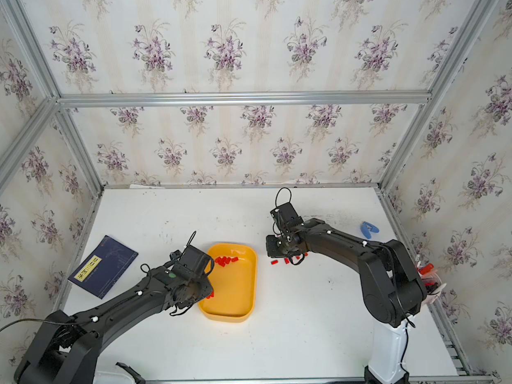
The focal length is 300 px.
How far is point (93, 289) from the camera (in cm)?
93.6
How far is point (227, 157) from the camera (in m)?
1.176
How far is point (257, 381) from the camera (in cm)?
78.1
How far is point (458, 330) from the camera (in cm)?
90.4
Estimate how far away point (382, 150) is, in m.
1.154
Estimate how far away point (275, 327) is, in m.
0.871
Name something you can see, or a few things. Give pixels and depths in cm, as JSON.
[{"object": "yellow plastic storage tray", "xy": [234, 299], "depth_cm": 91.2}, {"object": "dark blue notebook", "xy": [105, 266], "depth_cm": 98.2}]
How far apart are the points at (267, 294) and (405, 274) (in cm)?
47.3
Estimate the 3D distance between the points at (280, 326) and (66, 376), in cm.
59.7
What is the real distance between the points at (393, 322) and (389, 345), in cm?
7.9
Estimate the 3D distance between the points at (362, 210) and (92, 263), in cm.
98.9
